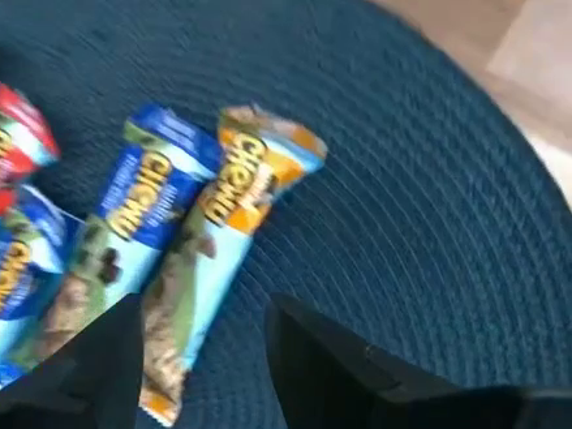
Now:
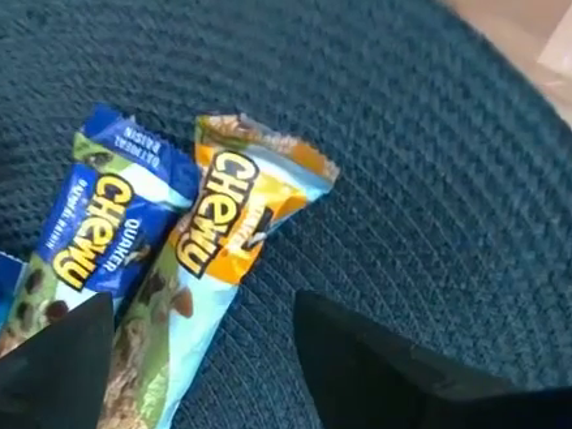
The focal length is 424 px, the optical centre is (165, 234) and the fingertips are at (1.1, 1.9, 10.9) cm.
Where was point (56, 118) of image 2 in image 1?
[112, 111]
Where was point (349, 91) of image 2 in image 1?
[339, 92]
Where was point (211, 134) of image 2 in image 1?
[232, 123]
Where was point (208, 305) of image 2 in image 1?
[228, 249]
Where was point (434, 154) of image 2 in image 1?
[407, 141]
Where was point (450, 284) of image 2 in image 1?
[419, 246]
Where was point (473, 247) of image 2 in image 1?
[439, 214]
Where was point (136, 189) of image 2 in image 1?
[173, 163]
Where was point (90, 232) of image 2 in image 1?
[137, 196]
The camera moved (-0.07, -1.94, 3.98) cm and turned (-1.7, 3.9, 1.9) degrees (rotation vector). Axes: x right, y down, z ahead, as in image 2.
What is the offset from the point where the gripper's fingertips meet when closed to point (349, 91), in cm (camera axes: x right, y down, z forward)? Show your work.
Match in image 1: (339, 92)
Lens distortion: small
Corrected for the turn = (339, 92) rotated by (1.7, -3.9, -1.9) degrees = (303, 76)
Disparity in x = 303 - 349 = -46 px
Pixels from centre = 303 - 165 = 138 px
Depth = (focal length * move right - pixels from centre * move ahead) / disparity = (424 * (-0.07) - 138 * 3.98) / (-46) = (-29.68 - 549.24) / (-46) = -578.92 / (-46) = 12.6 cm
Right of the camera = (x - centre x) * depth / focal length = (349 - 165) * 12.6 / 424 = 5.5 cm
Down from the camera = (y - centre y) * depth / focal length = (91 - 234) * 12.6 / 424 = -4.2 cm
From the fingertips = (right, down, depth) - fingertips = (5.5, -4.2, 12.6) - (1.1, 1.9, 10.9) = (4.4, -6.1, 1.7) cm
If I closed now, would that point be between the fingertips? no
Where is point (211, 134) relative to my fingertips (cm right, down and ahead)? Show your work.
Match in image 1: (232, 123)
Lens distortion: small
Corrected for the turn = (232, 123) rotated by (1.7, -3.9, -1.9) degrees = (199, 109)
Disparity in y = 109 - 134 = -25 px
Pixels from centre = 109 - 234 = -125 px
Depth = (focal length * move down - pixels from centre * move ahead) / disparity = (424 * (-1.94) - (-125) * 3.98) / (-25) = (-822.56 - (-497.5)) / (-25) = -325.06 / (-25) = 13.0 cm
Right of the camera = (x - centre x) * depth / focal length = (211 - 165) * 13.0 / 424 = 1.4 cm
Down from the camera = (y - centre y) * depth / focal length = (134 - 234) * 13.0 / 424 = -3.1 cm
From the fingertips = (right, down, depth) - fingertips = (1.4, -3.1, 13.0) - (1.1, 1.9, 10.9) = (0.3, -5.0, 2.1) cm
If I closed now, would that point be between the fingertips? no
